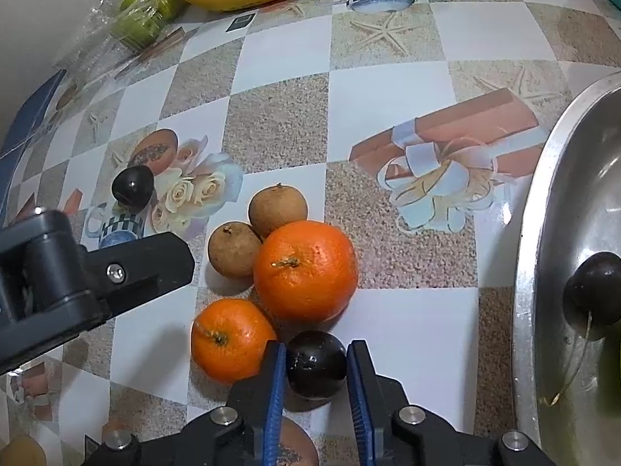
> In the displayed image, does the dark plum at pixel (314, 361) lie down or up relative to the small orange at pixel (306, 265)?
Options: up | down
down
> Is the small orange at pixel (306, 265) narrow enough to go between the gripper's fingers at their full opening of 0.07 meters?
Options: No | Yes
Yes
